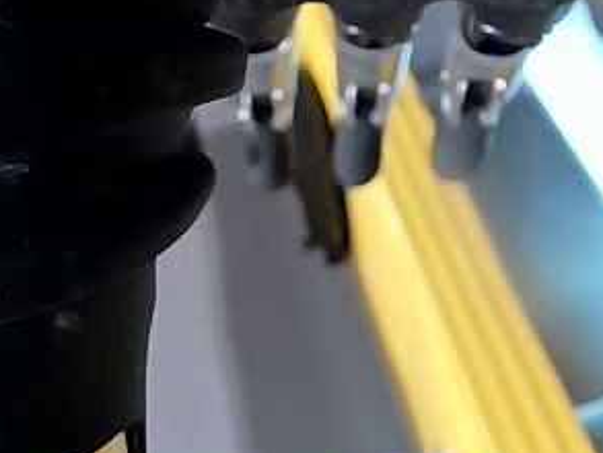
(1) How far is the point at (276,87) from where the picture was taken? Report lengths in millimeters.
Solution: about 158 millimeters
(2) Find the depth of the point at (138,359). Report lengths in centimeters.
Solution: about 6.8 centimeters
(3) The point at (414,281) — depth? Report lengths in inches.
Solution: about 15.1 inches
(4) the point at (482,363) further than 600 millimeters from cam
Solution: no
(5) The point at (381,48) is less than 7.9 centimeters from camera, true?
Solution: no
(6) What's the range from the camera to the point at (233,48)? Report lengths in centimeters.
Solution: about 6.9 centimeters
